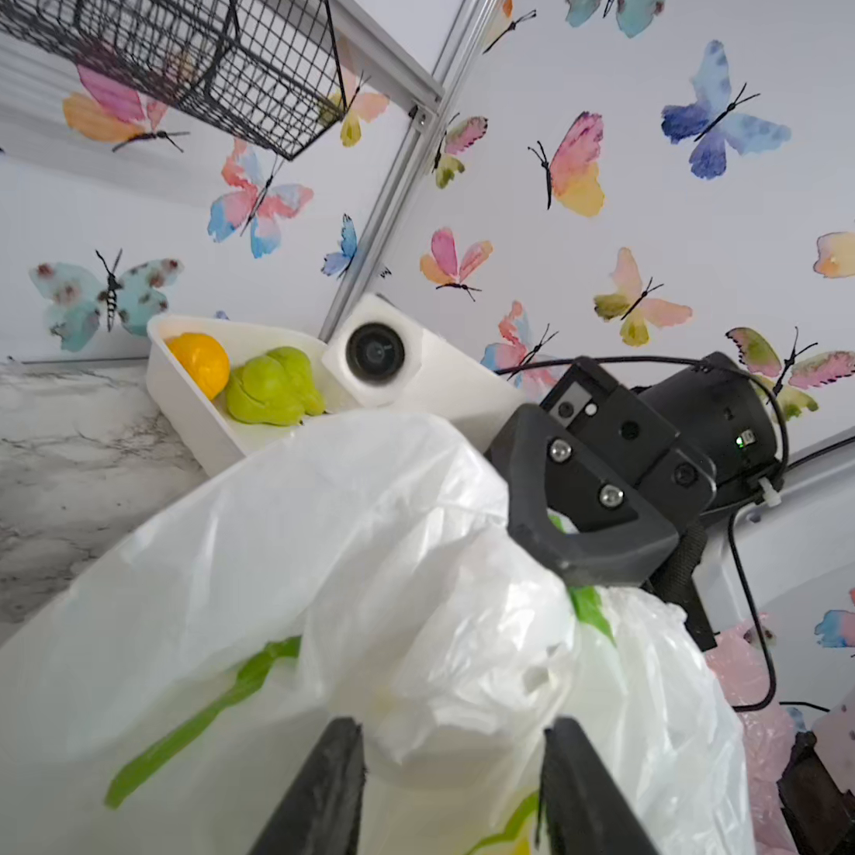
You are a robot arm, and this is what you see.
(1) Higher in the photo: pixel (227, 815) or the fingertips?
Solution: The fingertips.
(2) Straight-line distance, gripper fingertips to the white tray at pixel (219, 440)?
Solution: 16.0 inches.
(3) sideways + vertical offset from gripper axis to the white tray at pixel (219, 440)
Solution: Left: 7.7 inches, down: 4.5 inches.
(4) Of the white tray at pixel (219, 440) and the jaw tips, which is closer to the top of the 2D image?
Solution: The white tray at pixel (219, 440).
